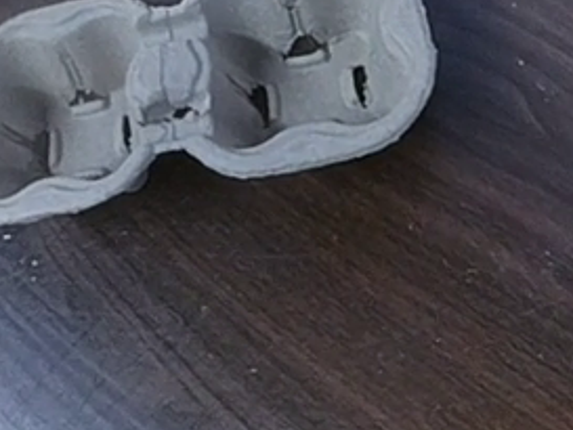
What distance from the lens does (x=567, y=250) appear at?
0.886ft

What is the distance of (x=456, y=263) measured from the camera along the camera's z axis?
27.8 centimetres

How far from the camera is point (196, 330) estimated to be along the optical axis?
29.1cm

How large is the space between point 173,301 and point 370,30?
14.7 centimetres

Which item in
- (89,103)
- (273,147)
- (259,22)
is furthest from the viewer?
(89,103)

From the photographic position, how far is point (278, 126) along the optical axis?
31.4cm

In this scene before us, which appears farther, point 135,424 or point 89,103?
point 89,103

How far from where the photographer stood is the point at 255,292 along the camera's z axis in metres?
0.292

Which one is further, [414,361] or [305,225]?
[305,225]

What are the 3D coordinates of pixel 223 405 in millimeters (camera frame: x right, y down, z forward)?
(-26, 76, 278)

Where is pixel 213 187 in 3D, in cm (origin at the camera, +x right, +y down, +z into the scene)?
(-3.2, -1.2, 31.2)

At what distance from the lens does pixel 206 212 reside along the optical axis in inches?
12.14

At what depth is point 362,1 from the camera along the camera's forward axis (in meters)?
0.304

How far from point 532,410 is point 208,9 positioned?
212 millimetres

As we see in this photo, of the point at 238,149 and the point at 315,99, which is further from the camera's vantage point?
the point at 315,99

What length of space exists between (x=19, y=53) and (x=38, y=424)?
0.547 feet

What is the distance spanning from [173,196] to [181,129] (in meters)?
0.039

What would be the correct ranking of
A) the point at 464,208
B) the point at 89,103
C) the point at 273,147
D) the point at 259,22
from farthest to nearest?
the point at 89,103 > the point at 259,22 > the point at 464,208 > the point at 273,147

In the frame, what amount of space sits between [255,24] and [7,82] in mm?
123

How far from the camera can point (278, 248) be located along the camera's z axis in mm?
296

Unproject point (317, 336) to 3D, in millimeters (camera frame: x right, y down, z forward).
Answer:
(12, 48, 280)

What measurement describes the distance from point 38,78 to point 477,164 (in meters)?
0.209

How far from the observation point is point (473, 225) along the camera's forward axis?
28.2 centimetres
